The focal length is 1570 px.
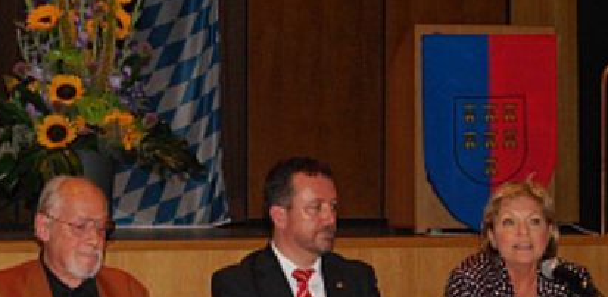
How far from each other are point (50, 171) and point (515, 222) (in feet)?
5.74

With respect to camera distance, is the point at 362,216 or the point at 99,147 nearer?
the point at 99,147

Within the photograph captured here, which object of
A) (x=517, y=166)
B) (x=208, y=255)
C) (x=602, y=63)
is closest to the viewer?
(x=208, y=255)

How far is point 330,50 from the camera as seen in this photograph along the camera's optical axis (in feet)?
32.9

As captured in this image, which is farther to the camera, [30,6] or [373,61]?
[373,61]

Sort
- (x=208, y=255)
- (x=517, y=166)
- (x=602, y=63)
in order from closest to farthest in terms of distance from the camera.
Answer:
1. (x=208, y=255)
2. (x=517, y=166)
3. (x=602, y=63)

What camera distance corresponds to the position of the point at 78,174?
549 cm

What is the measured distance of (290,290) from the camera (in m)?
4.43

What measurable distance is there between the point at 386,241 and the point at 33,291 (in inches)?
83.0

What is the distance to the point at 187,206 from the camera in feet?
29.1

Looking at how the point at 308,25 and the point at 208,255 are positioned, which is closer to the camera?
the point at 208,255

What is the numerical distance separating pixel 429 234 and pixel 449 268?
73 centimetres

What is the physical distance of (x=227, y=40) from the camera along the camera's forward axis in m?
10.0

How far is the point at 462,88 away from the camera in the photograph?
7.03 m

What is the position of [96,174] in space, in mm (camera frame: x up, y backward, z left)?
(-91, -5525, 735)

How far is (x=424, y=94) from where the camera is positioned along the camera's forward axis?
7001 mm

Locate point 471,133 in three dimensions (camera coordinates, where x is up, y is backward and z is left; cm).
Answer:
(7, -703, -75)

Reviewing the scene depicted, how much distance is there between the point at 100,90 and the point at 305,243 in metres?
1.46

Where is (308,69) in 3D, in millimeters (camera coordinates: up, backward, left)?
(500, -9966, -28)

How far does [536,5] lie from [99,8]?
4.35 meters

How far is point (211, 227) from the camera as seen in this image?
348 inches

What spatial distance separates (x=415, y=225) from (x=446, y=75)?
2.24 feet

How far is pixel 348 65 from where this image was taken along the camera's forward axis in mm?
10090
